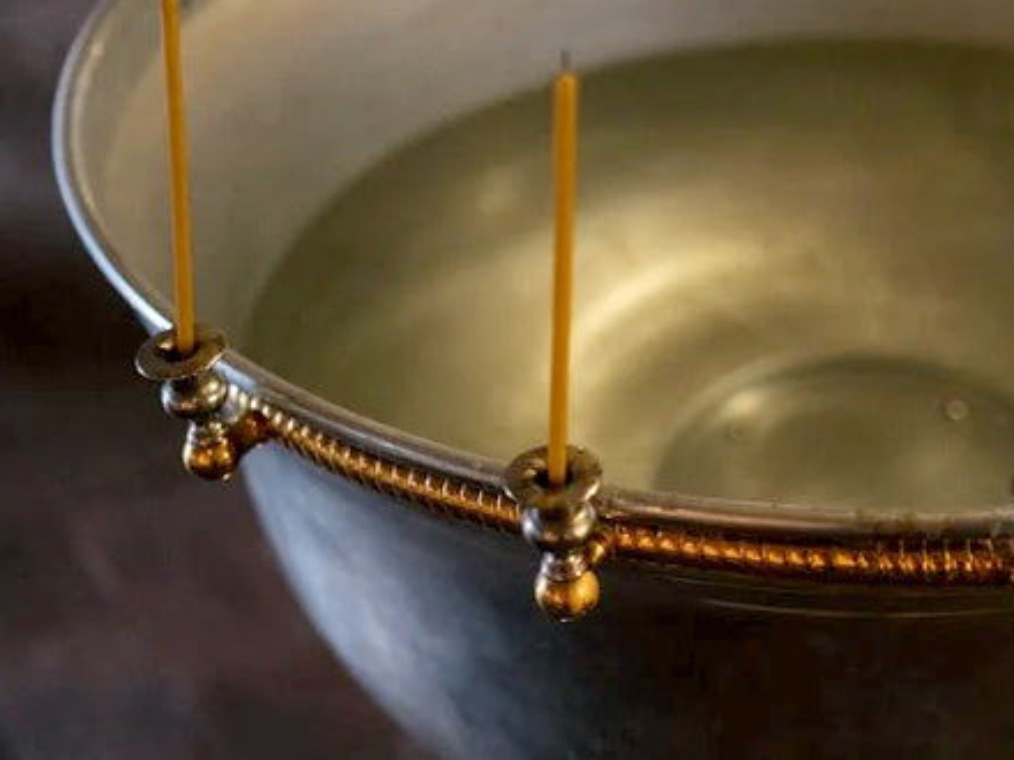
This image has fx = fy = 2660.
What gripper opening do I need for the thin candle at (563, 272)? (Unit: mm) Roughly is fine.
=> Edge to edge, the thin candle at (563, 272) spans 6 mm.
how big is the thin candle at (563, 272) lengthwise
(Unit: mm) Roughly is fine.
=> In real life, the thin candle at (563, 272) is about 134 mm long.
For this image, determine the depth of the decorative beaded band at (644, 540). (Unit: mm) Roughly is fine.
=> From where the picture was taken, the decorative beaded band at (644, 540) is about 894 mm away.
